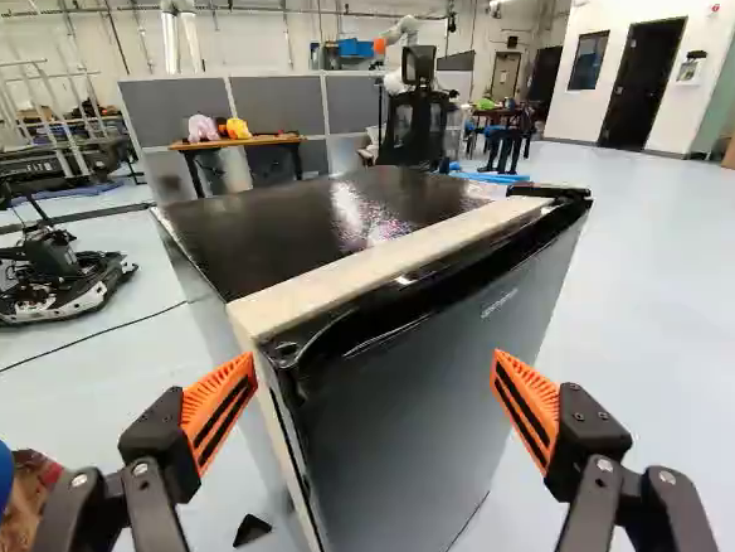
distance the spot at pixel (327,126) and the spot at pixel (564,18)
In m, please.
7.946 m
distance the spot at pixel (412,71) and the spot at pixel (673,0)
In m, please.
6.518 m
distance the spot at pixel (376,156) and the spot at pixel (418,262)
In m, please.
2.094 m
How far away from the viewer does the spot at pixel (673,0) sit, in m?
4.713 m
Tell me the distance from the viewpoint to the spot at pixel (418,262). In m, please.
0.257 m
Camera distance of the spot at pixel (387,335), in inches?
8.1 in
